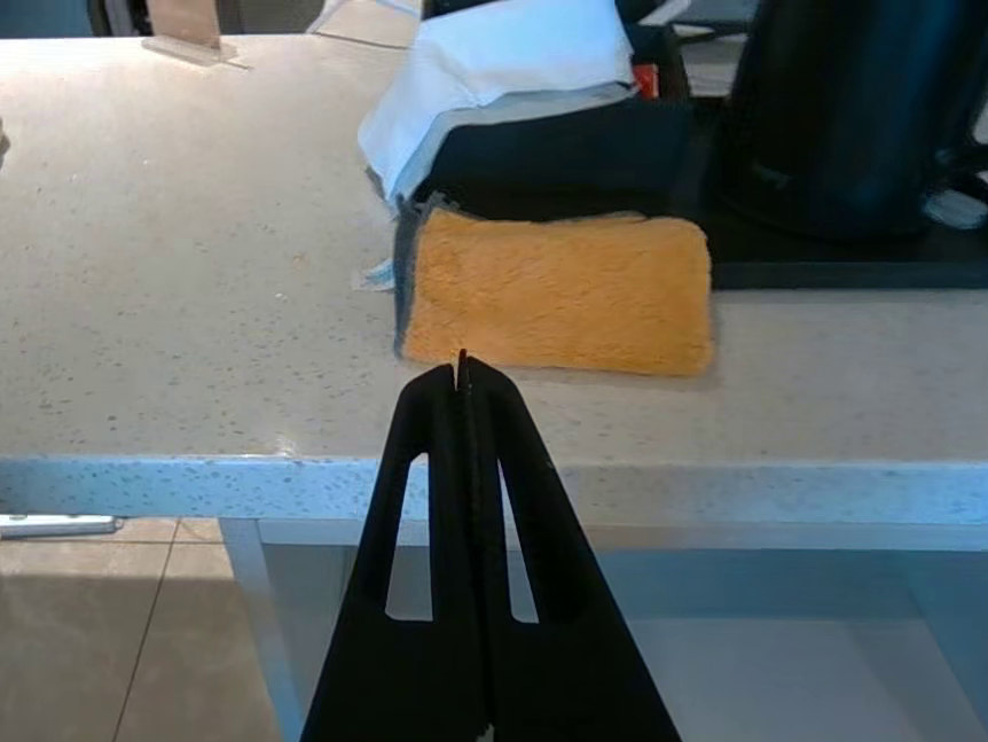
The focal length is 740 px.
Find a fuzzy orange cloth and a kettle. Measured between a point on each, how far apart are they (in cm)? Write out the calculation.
Fuzzy orange cloth: at (570, 294), depth ≈ 33.9 cm
Kettle: at (865, 72), depth ≈ 35.6 cm
Offset in the image plane ≈ 18.8 cm
Depth offset = 35.6 - 33.9 = 1.7 cm
Total distance = sqrt(offset in the image plane^2 + depth offset^2) = sqrt(18.8^2 + 1.7^2) = 18.9 cm
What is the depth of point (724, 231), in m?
0.412
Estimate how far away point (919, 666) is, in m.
0.619
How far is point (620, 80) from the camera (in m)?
0.411
